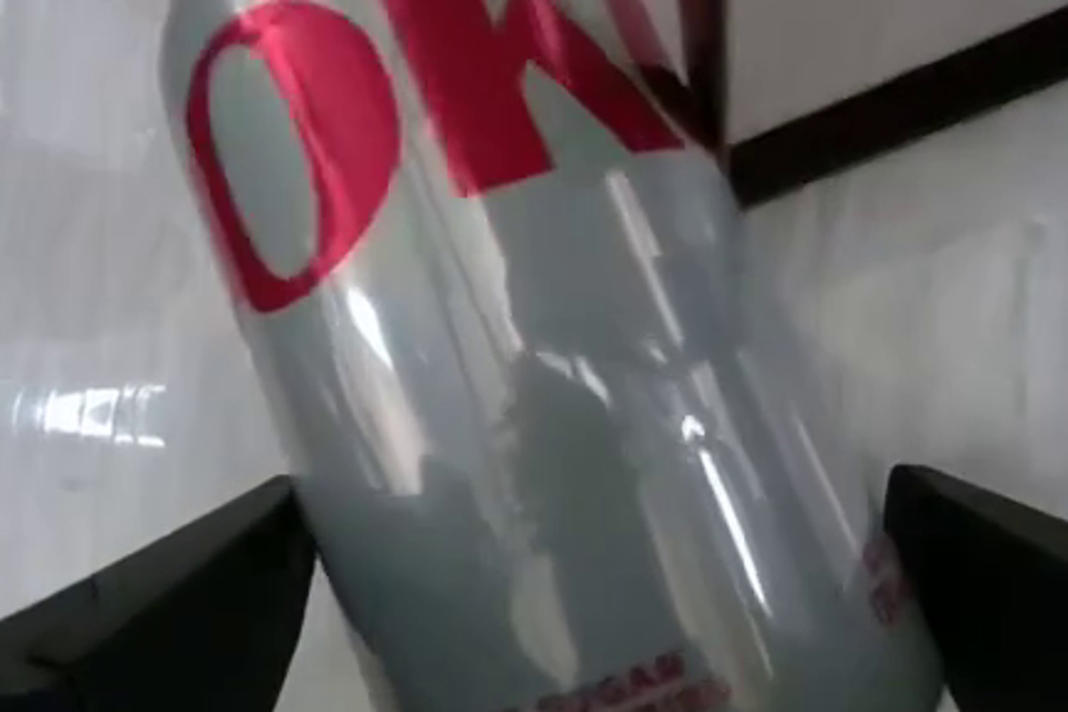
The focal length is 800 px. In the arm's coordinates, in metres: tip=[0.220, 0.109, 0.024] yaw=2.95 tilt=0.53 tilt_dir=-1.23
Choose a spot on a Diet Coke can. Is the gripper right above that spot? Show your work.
Diet Coke can: pixel (621, 587)
Where the gripper would land: (603, 520)
Offset right in the picture ≈ 0.008 m
Offset up in the picture ≈ -0.004 m
Picture right, in the arm's axes = (cos(yaw), sin(yaw)) = (cos(2.95), sin(2.95)) = (-0.982, 0.190)
Picture up, in the arm's axes = (-sin(yaw), cos(yaw)) = (-0.190, -0.982)
Move = offset right * picture right + offset up * picture up = 0.008 * (-0.982, 0.190) + (-0.004) * (-0.190, -0.982) = (-0.007, 0.005) m
Goal = tip + move = (0.220, 0.109) + (-0.007, 0.005) = (0.213, 0.114) m
Distance to move = sqrt((-0.007)^2 + 0.005^2) = 0.009 m
Lined up (within 0.02 m)? 0.009 < 0.02, so yes
